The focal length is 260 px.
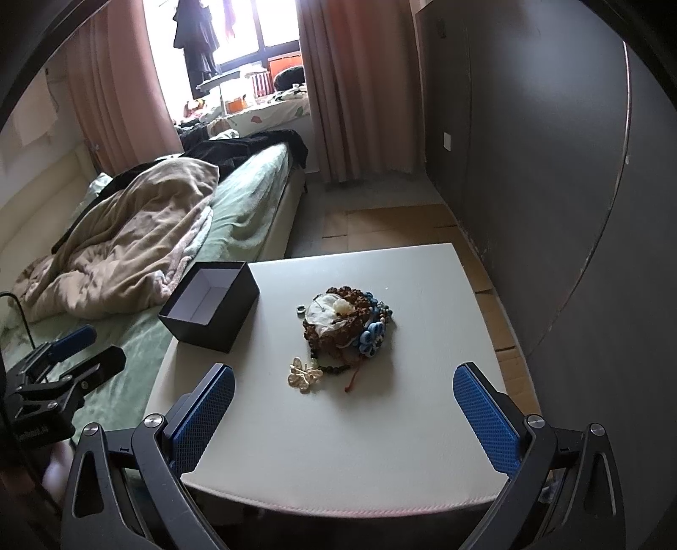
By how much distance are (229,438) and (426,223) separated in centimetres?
121.7

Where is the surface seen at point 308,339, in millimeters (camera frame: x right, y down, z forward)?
(-38, 56, 296)

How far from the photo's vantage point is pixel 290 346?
306 mm

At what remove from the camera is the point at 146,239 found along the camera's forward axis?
1.531 ft

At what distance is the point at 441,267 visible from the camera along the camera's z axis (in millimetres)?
356

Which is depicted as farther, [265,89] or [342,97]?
[265,89]

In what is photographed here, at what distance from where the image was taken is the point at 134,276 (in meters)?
0.390

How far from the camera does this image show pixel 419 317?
11.97 inches

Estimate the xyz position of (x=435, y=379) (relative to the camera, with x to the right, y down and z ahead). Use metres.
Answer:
(0.096, 0.091, 0.246)

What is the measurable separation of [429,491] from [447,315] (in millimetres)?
201

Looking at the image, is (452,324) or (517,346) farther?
(517,346)

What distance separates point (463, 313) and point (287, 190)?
40.29 inches

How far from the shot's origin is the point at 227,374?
0.098 m

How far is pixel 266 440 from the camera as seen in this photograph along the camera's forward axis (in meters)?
0.225

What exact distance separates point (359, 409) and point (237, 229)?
1.808ft

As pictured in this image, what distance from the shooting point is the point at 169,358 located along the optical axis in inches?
12.18
